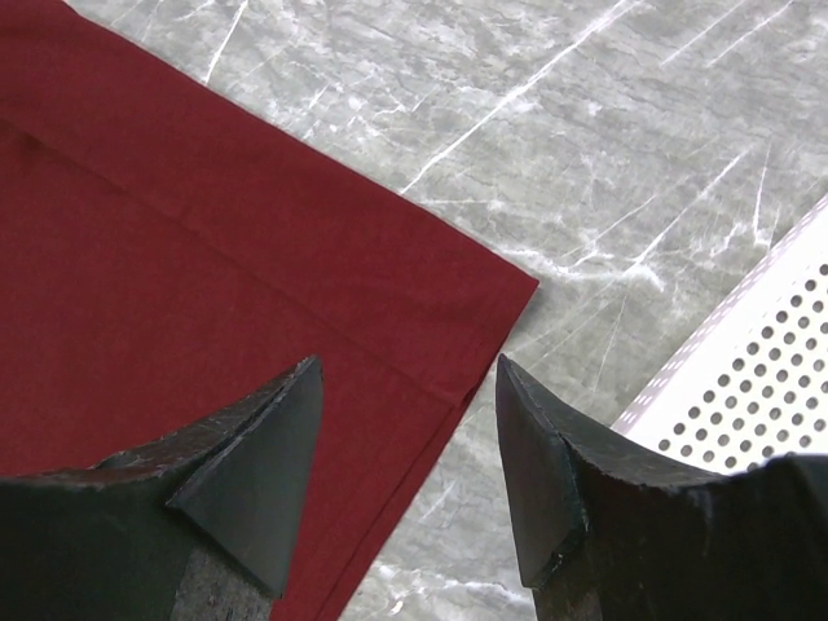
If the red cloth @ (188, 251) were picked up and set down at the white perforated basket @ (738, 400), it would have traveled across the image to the right.
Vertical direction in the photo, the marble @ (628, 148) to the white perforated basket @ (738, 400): down.
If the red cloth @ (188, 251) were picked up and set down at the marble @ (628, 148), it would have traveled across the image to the right.
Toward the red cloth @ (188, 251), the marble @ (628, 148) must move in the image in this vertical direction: down.
